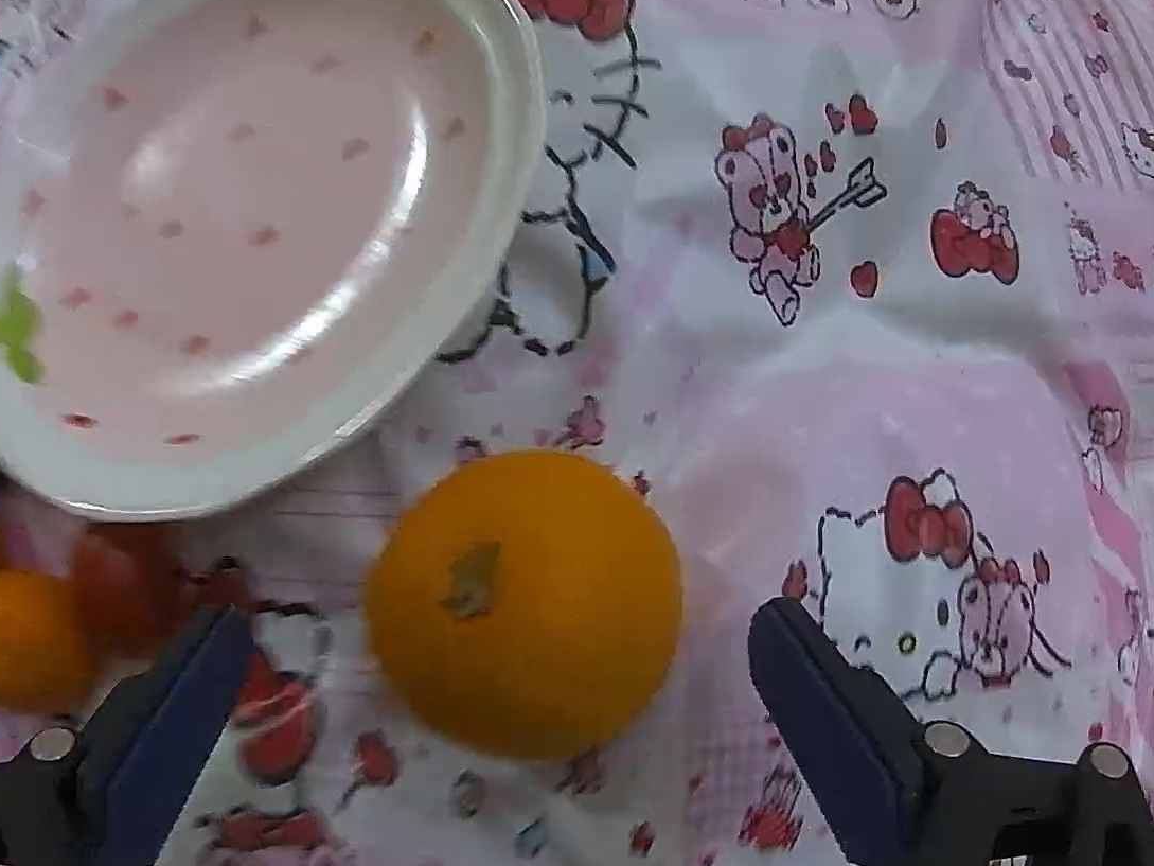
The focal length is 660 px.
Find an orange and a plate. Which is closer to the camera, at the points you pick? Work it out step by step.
Orange: pixel (525, 594), depth ≈ 10.2 cm
Plate: pixel (253, 201), depth ≈ 17.9 cm
Comparison: 10.2 < 17.9
Closer to the camera: orange
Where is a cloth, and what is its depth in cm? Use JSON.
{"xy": [942, 249], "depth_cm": 14.2}
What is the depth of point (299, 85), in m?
0.183
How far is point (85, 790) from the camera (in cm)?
5.7
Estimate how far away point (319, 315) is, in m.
0.166
